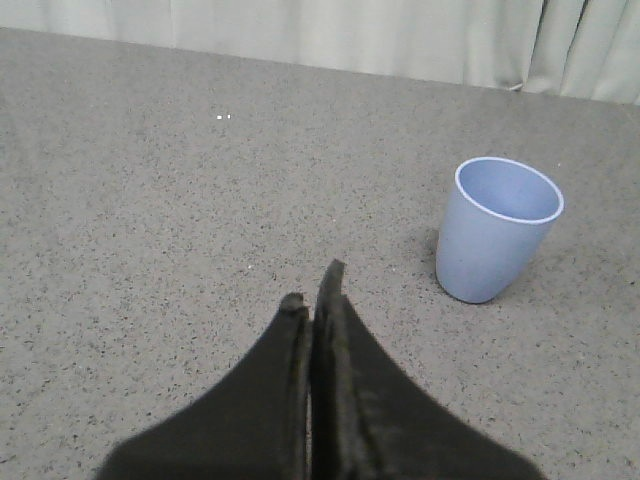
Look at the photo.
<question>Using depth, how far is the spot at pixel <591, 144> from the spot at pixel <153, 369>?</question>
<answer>0.596 metres.</answer>
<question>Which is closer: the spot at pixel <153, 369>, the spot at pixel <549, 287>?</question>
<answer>The spot at pixel <153, 369>.</answer>
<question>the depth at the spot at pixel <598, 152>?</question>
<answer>0.633 metres.</answer>
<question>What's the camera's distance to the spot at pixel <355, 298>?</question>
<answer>0.404 metres.</answer>
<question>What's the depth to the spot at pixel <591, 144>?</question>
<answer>0.647 metres.</answer>
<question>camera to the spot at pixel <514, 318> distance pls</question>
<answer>0.407 metres.</answer>
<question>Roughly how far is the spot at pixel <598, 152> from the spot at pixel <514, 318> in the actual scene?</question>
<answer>0.342 metres.</answer>
